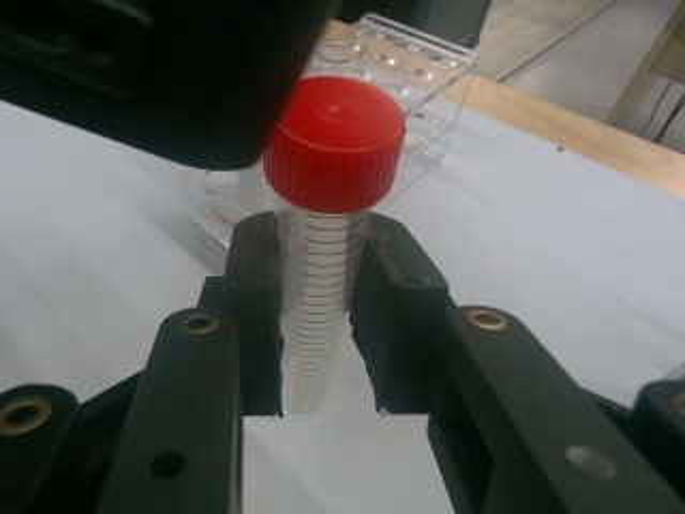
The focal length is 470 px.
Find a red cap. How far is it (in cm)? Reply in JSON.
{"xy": [330, 155], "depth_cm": 5.7}
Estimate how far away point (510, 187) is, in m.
0.299
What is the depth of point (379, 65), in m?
0.254
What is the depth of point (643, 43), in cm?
216.5
